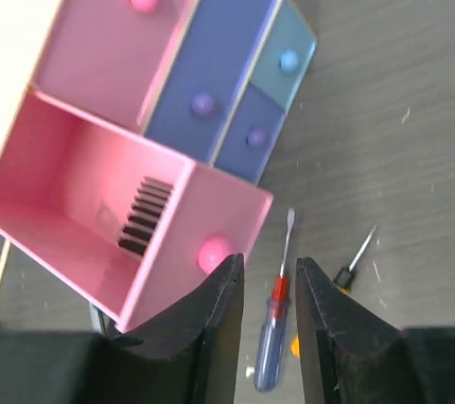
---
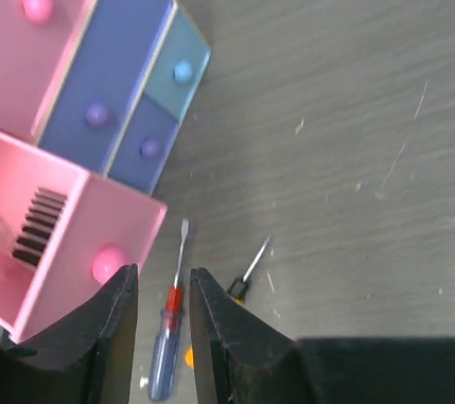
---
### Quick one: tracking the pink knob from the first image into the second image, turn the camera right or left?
left

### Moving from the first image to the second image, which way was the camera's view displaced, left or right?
right

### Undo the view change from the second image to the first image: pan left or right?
right

